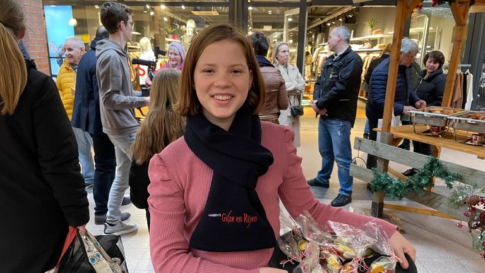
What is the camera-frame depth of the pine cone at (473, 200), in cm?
209.7
